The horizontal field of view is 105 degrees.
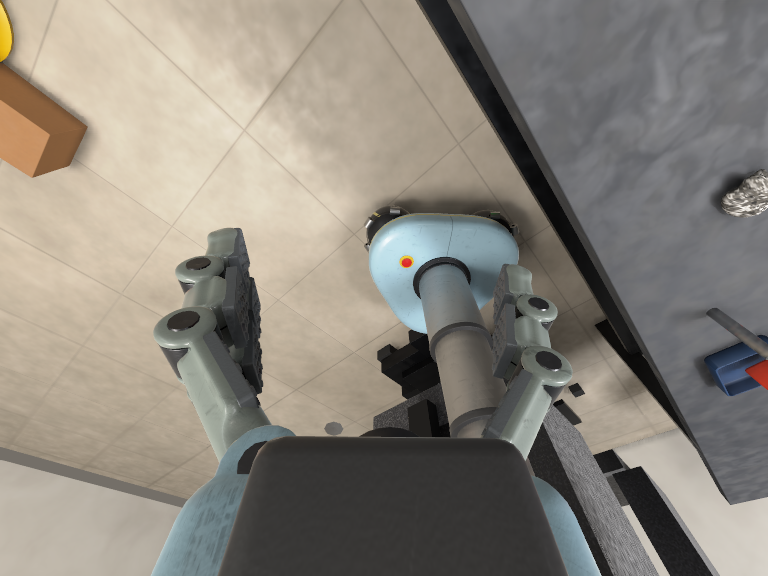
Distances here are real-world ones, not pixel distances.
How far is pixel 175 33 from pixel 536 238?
1364 millimetres

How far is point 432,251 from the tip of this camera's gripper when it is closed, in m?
0.832

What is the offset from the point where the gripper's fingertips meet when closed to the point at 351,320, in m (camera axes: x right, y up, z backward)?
(-0.158, -0.168, -1.333)

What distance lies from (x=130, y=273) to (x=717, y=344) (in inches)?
72.96

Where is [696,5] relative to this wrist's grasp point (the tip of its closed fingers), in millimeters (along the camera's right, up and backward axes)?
(270, 234, -108)

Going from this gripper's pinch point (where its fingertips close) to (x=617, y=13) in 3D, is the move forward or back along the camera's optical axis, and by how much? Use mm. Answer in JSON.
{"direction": "forward", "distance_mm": 111}

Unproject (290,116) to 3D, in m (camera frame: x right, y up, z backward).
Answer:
(-0.298, 0.547, -0.950)

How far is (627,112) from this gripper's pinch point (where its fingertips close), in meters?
0.340

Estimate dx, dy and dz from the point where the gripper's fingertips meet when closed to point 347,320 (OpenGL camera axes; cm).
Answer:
(-17.8, -16.8, -133.3)

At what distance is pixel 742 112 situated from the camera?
0.993 feet

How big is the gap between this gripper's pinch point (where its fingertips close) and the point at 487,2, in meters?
0.272

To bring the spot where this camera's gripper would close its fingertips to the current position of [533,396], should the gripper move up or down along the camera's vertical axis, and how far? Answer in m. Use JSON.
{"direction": "down", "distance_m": 0.037}

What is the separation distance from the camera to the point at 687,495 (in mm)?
1939

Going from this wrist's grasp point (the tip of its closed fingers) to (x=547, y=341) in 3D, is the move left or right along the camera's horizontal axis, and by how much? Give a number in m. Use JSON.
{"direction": "right", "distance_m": 0.062}

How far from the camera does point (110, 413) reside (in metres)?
1.931

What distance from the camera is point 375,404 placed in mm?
1919

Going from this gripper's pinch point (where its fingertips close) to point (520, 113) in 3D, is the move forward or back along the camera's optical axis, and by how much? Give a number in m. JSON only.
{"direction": "forward", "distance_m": 0.155}

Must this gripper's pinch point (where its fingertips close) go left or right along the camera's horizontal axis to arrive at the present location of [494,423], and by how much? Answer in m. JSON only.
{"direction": "right", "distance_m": 0.032}

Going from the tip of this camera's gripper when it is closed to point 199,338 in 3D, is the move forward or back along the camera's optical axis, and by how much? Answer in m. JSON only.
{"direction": "back", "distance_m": 0.068}

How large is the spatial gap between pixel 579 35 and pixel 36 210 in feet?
5.609
